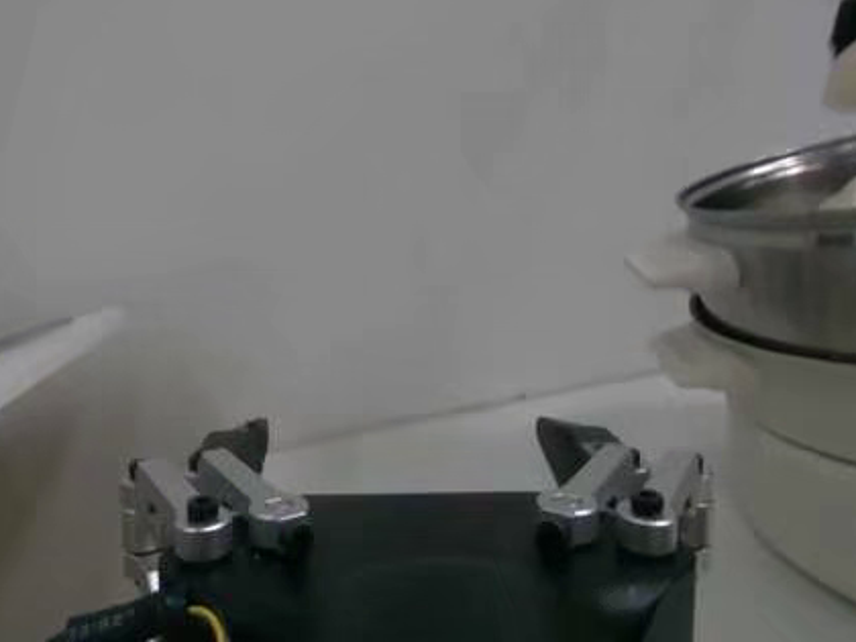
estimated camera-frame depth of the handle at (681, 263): 14.6 in
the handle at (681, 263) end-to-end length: 2.6 in
